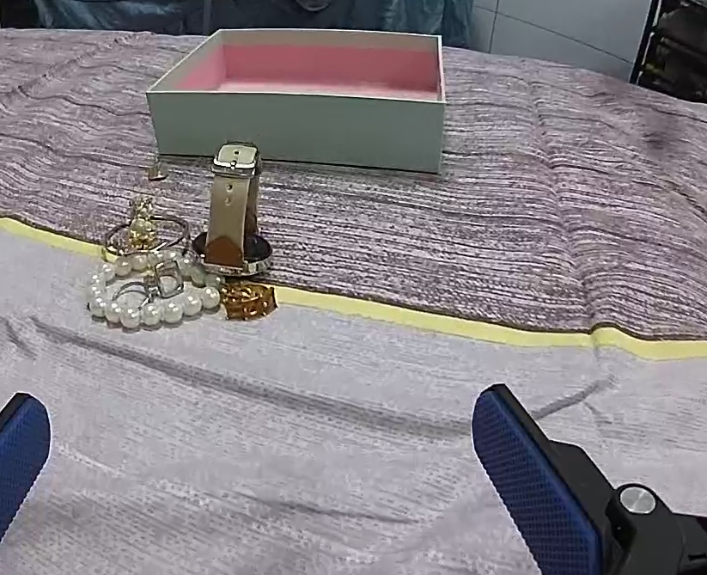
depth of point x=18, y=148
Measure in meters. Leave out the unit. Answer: 0.332
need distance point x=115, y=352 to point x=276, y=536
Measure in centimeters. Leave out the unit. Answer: 10.3
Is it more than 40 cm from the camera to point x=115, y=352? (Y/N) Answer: N
